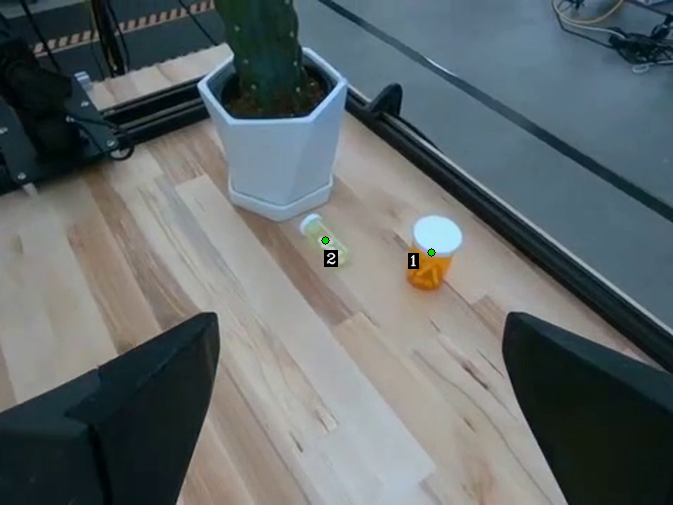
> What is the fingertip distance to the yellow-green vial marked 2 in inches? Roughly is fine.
15 inches
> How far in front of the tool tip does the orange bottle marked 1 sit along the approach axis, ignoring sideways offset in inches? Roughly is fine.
12 inches
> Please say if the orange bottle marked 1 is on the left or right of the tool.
right
